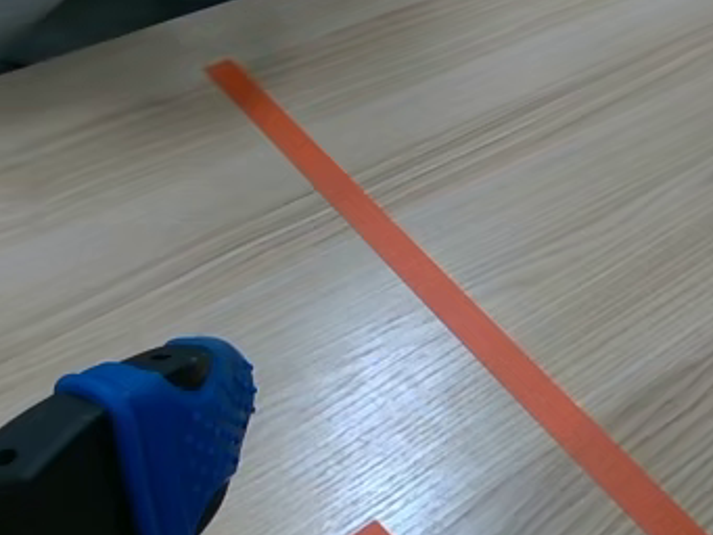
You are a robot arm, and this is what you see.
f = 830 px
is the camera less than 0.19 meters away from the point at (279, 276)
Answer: no
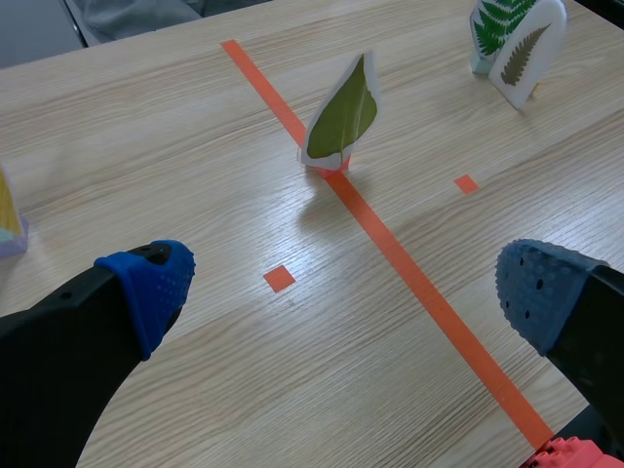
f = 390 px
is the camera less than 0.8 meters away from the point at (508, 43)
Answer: yes
